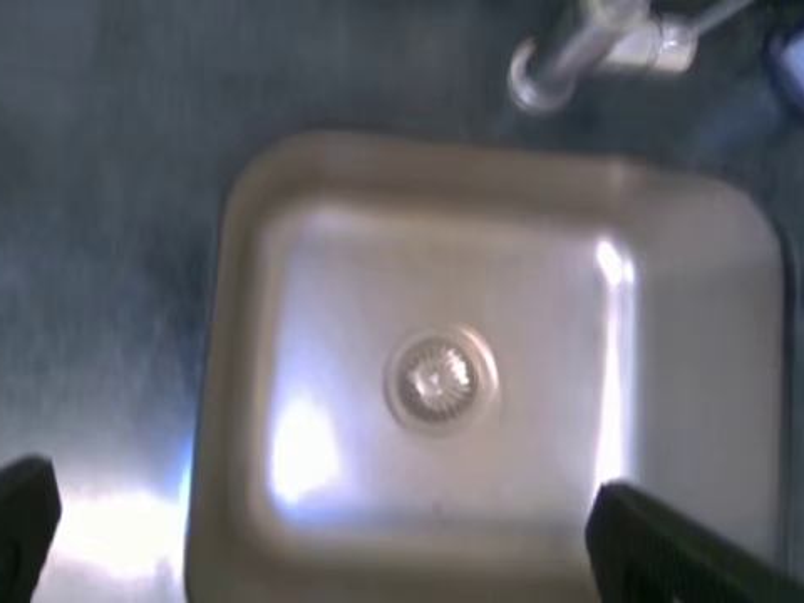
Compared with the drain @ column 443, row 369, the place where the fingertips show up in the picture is lower.
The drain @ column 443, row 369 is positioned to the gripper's right.
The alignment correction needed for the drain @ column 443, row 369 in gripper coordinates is 3.1 in right and 5.6 in down.
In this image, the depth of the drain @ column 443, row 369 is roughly 15.1 in.
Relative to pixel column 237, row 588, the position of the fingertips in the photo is higher.
